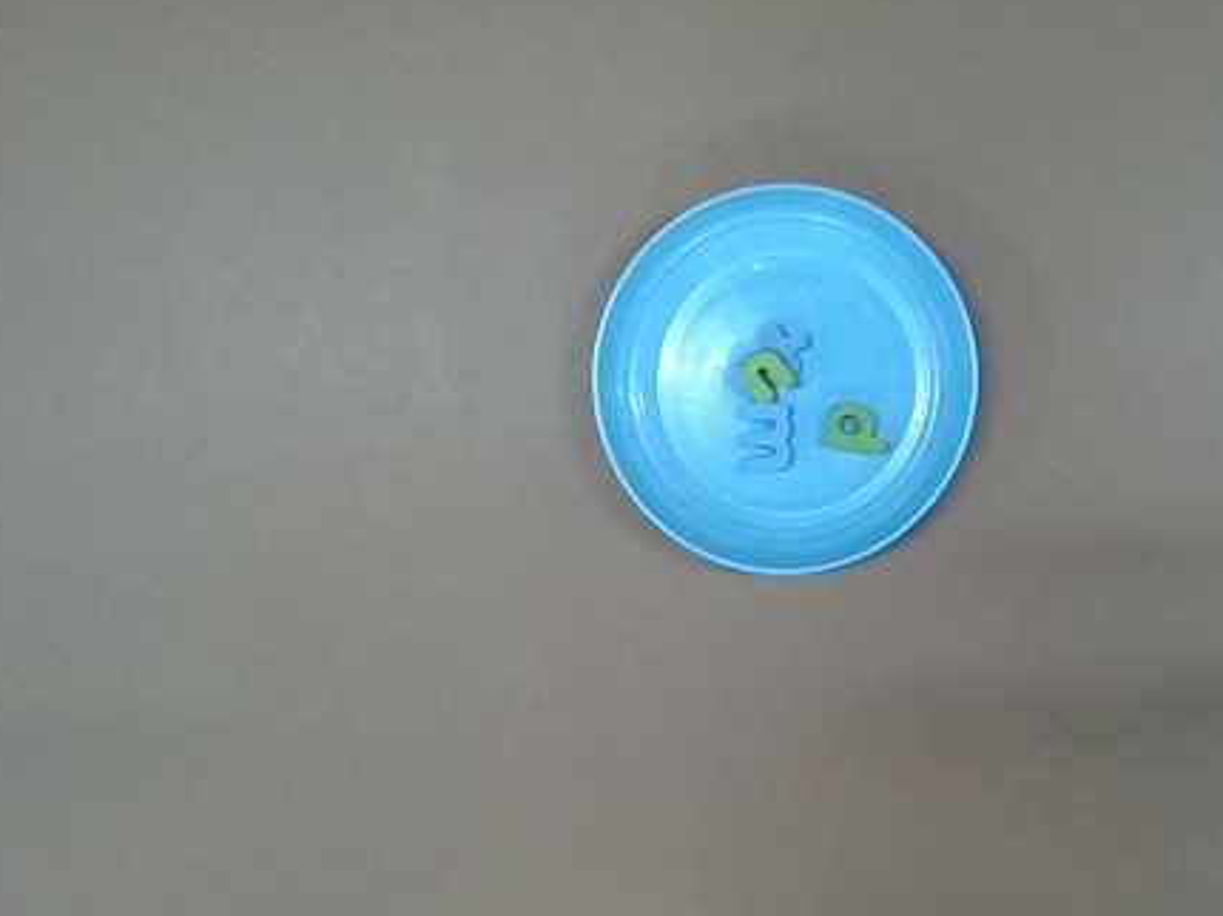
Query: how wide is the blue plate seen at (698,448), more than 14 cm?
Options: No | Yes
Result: Yes
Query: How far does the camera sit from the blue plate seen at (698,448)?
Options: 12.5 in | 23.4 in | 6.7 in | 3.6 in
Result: 23.4 in
